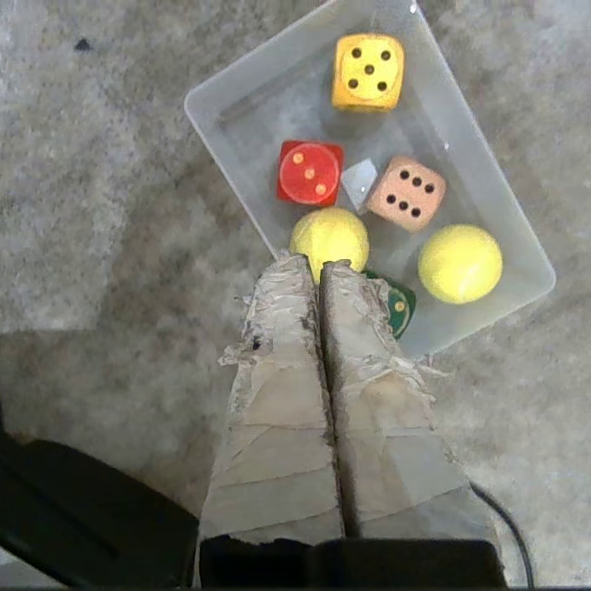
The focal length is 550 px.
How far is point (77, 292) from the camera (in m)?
0.52
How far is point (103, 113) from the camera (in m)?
0.48
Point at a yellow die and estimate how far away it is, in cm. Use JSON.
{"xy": [369, 56], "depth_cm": 41.4}
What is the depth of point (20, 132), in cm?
49.2
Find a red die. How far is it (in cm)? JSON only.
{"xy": [309, 176], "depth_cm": 43.5}
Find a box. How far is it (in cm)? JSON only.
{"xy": [259, 105], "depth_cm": 47.5}
